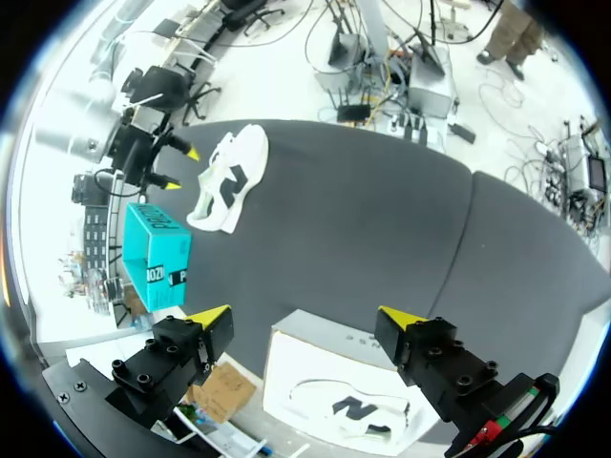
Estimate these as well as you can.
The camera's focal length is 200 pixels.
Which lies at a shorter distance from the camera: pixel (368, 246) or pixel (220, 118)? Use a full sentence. Of the two, pixel (368, 246) and pixel (220, 118), the one nearest the camera is pixel (368, 246).
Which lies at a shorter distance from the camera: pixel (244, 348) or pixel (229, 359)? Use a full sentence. Of the two, pixel (244, 348) and pixel (229, 359), the one nearest the camera is pixel (244, 348).
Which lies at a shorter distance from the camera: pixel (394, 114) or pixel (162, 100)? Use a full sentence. Of the two, pixel (394, 114) and pixel (162, 100), the one nearest the camera is pixel (394, 114).
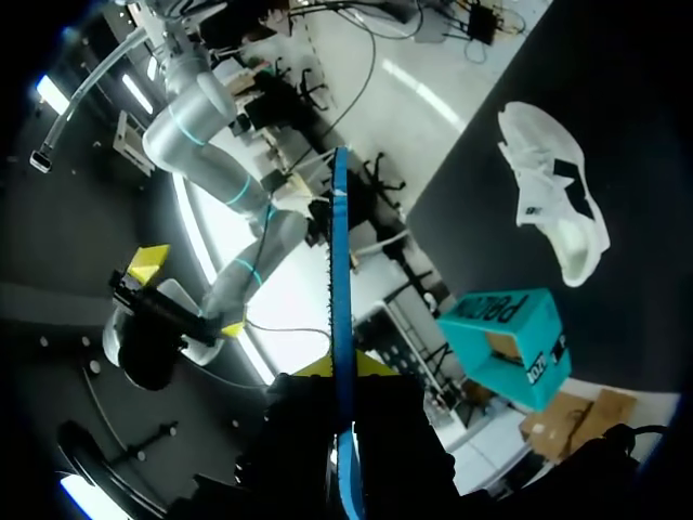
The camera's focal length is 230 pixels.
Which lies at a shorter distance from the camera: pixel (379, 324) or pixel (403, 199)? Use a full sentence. Of the two, pixel (379, 324) and pixel (403, 199), the one nearest the camera is pixel (403, 199).
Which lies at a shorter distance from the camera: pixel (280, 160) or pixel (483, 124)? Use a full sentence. Of the two, pixel (280, 160) and pixel (483, 124), the one nearest the camera is pixel (483, 124).
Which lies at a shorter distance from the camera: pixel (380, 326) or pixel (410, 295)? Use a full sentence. Of the two, pixel (380, 326) and pixel (410, 295), the one nearest the camera is pixel (380, 326).
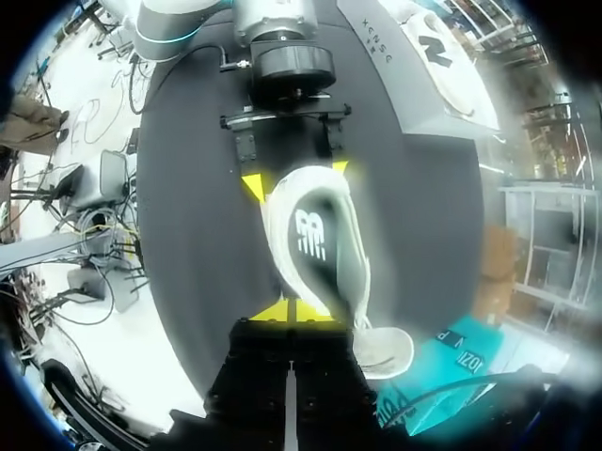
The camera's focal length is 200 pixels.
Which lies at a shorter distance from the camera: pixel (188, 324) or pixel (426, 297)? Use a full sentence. Of the two, pixel (188, 324) and pixel (426, 297), the one nearest the camera is pixel (188, 324).
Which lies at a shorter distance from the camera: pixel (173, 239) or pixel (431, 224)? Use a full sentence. Of the two, pixel (173, 239) and pixel (431, 224), the one nearest the camera is pixel (173, 239).
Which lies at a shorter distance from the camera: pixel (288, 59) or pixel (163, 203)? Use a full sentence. Of the two, pixel (288, 59) and pixel (163, 203), the one nearest the camera is pixel (288, 59).
